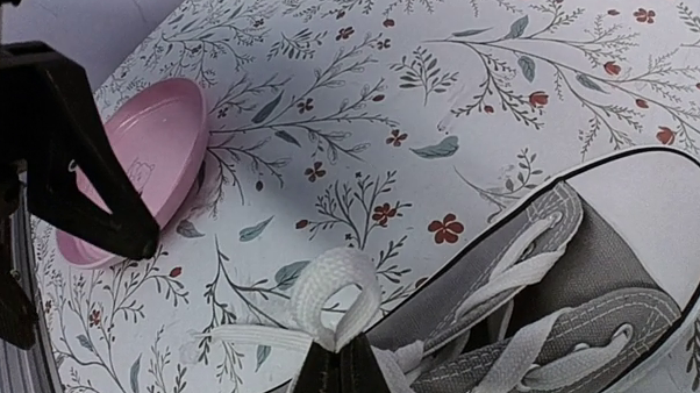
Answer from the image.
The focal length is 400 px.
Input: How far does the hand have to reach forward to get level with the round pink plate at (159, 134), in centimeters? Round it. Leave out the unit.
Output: 26
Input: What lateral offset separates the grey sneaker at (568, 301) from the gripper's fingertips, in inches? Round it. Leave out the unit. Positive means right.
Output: 3
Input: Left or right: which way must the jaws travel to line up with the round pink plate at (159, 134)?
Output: left
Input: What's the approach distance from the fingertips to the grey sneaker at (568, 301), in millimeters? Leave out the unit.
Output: 7
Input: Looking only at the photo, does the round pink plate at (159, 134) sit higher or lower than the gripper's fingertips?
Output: higher
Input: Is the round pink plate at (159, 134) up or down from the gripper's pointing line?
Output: down
